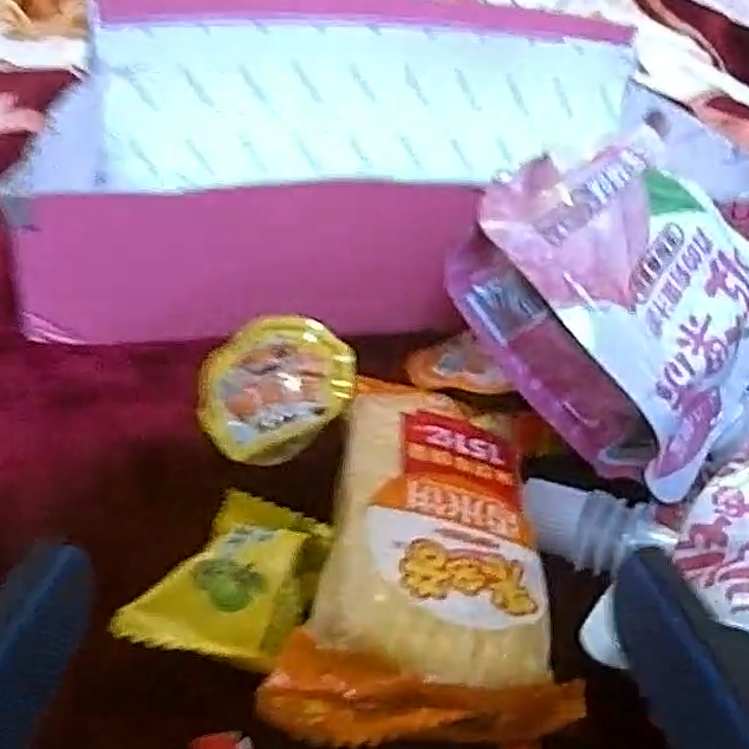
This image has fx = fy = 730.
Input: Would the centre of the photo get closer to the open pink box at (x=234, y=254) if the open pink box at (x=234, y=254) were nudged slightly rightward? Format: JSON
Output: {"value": "yes"}
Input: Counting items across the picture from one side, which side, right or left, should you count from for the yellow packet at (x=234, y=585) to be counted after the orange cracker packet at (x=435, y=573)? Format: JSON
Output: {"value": "right"}
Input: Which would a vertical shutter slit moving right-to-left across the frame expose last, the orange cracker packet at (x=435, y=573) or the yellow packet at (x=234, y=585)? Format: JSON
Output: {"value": "the yellow packet"}
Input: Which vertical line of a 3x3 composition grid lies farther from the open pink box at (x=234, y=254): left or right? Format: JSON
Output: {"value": "right"}
